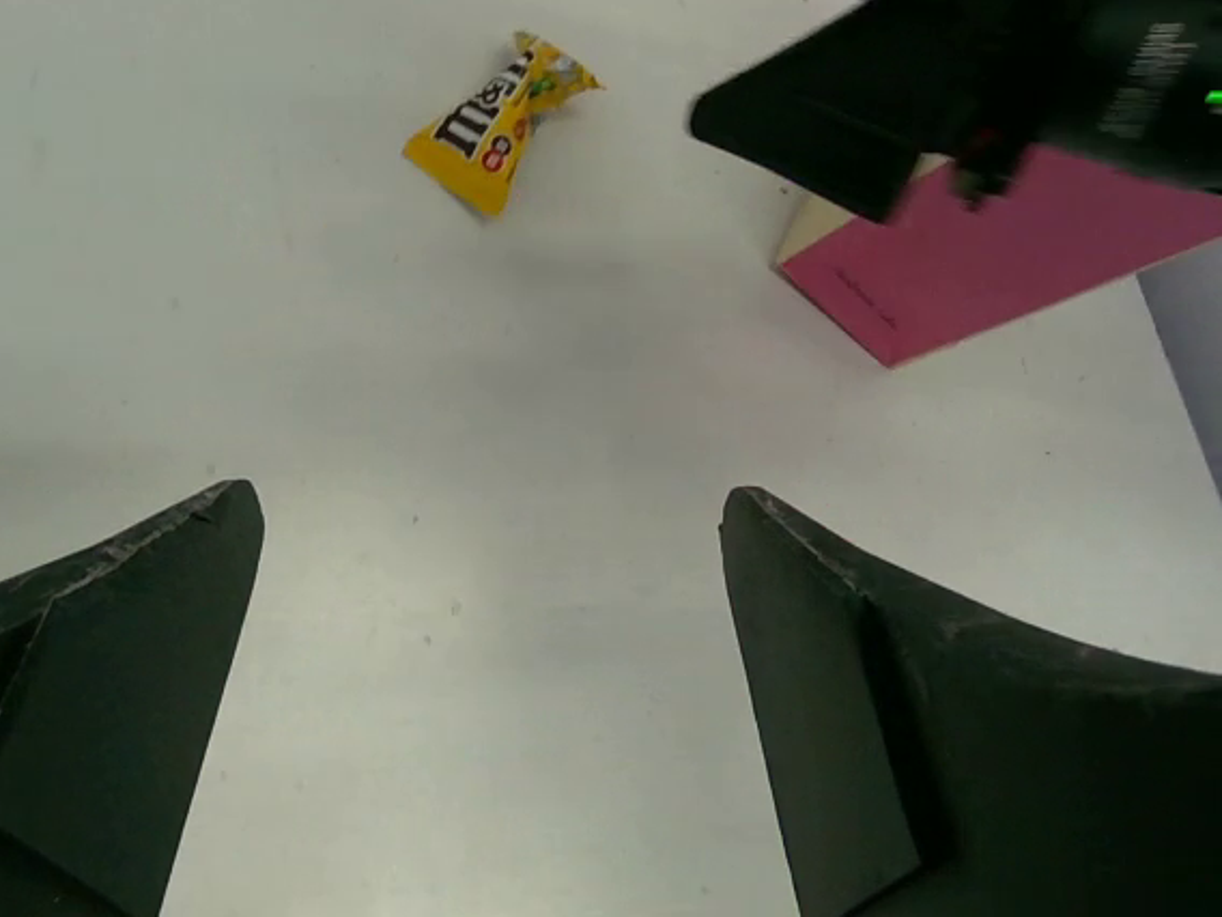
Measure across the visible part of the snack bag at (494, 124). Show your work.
Actual size ≈ 10.4 cm
Edges: (445, 188), (554, 49)
Size in the image = √((554 − 445)² + (188 − 49)²) = 177 px
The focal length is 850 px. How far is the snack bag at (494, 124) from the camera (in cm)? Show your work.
Depth = focal length × actual size / size in the image = 850 × 10.4 / 177 = 49.9 cm
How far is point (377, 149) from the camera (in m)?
0.462
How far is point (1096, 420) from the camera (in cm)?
63.6
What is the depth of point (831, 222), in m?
0.513
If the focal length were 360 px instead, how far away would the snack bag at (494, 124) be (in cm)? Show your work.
Depth = focal length × actual size / size in the image = 360 × 10.4 / 177 = 21.2 cm
